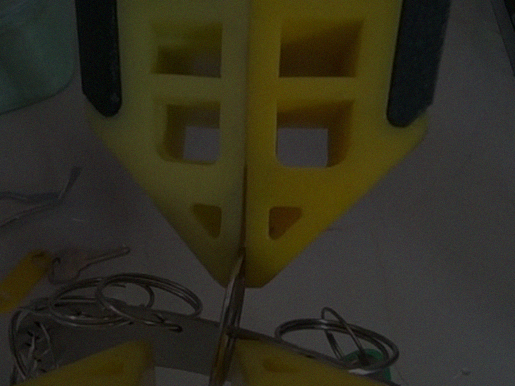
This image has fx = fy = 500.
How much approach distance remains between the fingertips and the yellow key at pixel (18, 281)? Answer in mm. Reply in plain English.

The yellow key at pixel (18, 281) is 186 millimeters ahead.

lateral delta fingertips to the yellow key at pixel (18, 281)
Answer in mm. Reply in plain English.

Best guess: 107 millimeters left.

